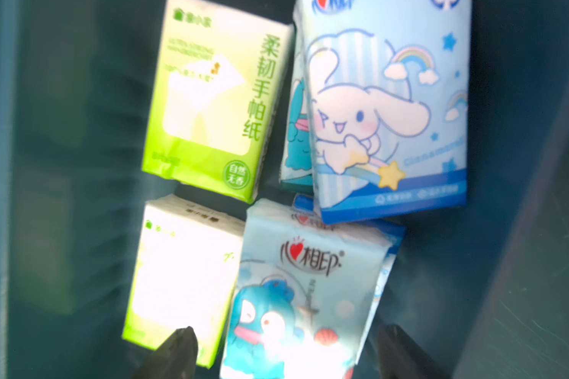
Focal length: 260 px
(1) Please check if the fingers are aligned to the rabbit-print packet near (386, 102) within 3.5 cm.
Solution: no
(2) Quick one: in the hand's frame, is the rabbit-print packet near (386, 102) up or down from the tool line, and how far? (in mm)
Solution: up: 76 mm
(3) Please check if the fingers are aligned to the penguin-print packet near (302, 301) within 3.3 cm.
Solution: yes
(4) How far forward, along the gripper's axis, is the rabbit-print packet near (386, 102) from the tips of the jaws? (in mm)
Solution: about 30 mm
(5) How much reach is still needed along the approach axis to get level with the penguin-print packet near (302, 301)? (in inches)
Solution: about 0.4 in
